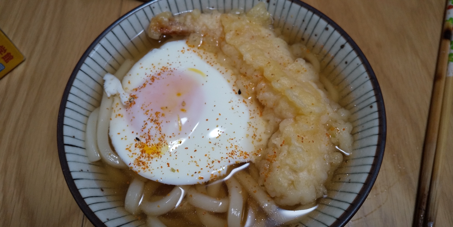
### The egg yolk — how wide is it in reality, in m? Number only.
0.036

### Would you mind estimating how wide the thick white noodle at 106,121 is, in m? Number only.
0.006

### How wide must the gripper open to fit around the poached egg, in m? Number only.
0.069

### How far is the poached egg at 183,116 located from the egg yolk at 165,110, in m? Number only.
0.009

